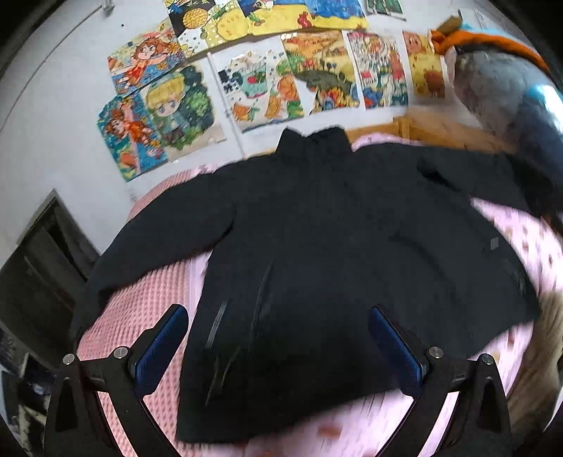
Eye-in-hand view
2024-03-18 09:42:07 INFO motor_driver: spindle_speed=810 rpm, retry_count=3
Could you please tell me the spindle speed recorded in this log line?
The recorded spindle speed is 810 rpm.

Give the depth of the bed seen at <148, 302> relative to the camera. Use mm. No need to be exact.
302 mm

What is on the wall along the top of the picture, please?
Several brightly colored pictures with cartoon-like drawings are on the wall.

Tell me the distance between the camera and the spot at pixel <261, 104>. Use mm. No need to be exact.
698 mm

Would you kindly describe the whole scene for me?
The view is of an indoor space where a dark garment lies open on pink and white patterned fabric. The white wall behind it is decorated with colorful drawings, and a grey bundle with something orange on top is at the upper right. Two dark gripper fingers with blue edges reach in from the bottom.

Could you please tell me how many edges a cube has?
Twelve edges

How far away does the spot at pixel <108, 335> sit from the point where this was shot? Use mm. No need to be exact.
264 mm

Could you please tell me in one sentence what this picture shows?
A black jacket is spread out with its sleeves open on a pink and white patterned surface, with colorful pictures on the wall behind it and dark gripper fingers in the foreground.

